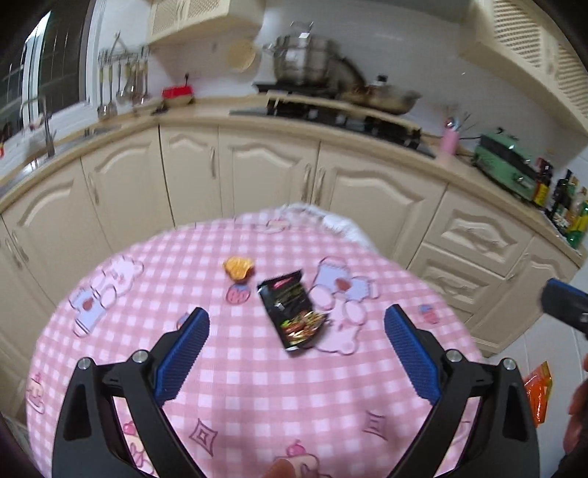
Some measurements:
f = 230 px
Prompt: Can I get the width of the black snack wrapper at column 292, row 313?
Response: I'd put it at 4.6 cm.

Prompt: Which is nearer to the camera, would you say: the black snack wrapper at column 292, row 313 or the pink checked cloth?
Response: It's the pink checked cloth.

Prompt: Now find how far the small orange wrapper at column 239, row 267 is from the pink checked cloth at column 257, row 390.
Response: Just about 14.4 cm.

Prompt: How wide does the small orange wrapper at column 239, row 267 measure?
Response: Around 3.5 cm across.

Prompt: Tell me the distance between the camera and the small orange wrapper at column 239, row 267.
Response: Roughly 26.3 cm.

